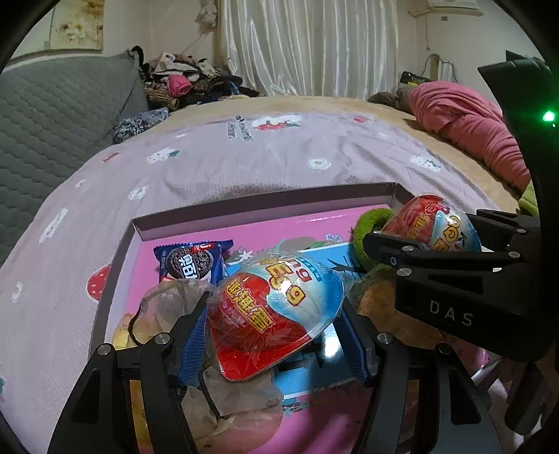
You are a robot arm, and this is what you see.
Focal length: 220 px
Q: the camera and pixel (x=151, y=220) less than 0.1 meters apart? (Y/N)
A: N.
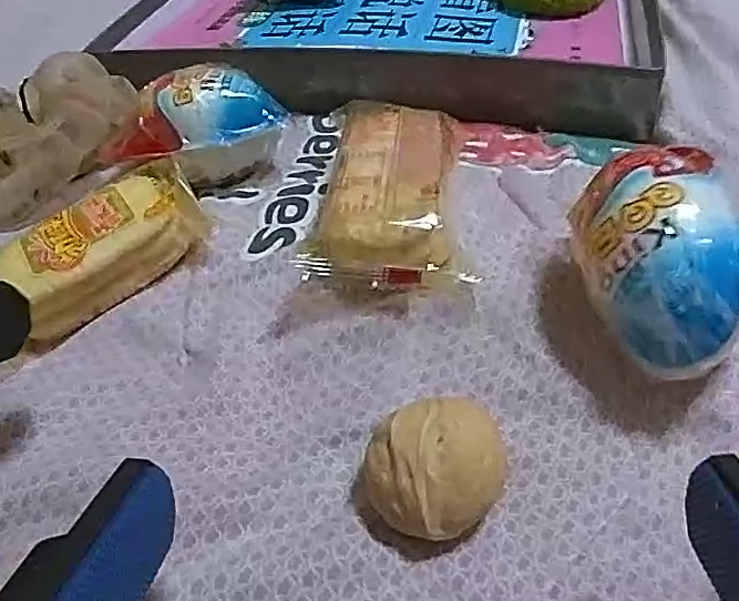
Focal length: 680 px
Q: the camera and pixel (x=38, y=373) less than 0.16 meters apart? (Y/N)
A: N.
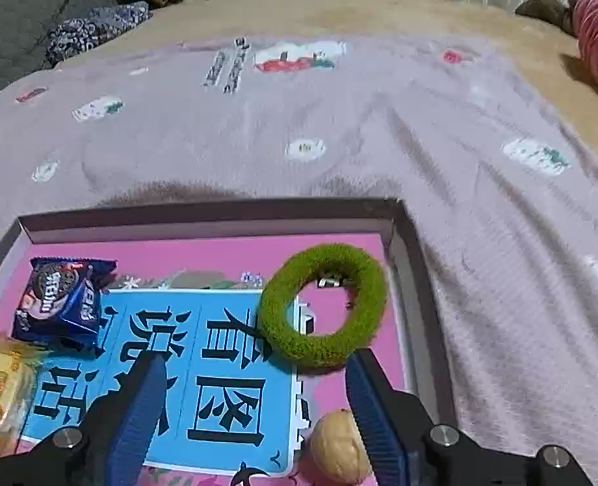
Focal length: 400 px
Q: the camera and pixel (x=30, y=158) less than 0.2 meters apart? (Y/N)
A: N.
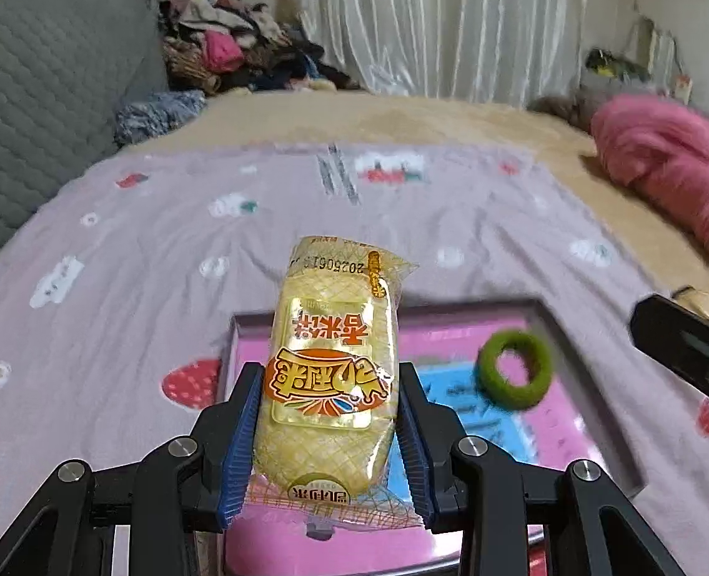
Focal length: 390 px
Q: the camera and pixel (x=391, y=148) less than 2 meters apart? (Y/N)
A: Y.
